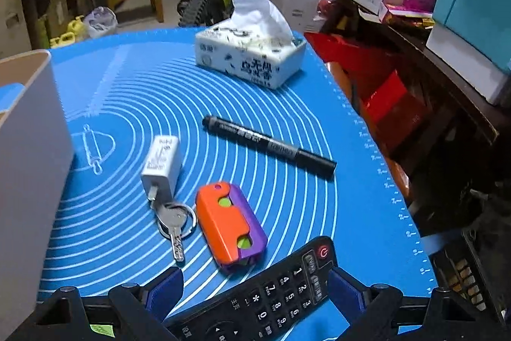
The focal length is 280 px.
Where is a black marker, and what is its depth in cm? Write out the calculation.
Pixel: (268, 147)
Opposite edges: (202, 119), (334, 171)
Span in pixels = √((334 − 202)² + (171 − 119)²) = 142 px
Real span ≈ 14.4 cm
Distance = focal length × real span / span in pixels = 280 × 14.4 / 142 = 28.4 cm
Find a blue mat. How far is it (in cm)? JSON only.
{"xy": [298, 206], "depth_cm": 24.9}
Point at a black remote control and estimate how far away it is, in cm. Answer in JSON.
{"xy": [261, 305], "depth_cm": 16.5}
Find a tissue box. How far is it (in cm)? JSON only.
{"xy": [249, 56], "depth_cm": 32.3}
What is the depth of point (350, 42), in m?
0.894
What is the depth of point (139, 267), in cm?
19.8
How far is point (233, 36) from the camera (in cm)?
32.9
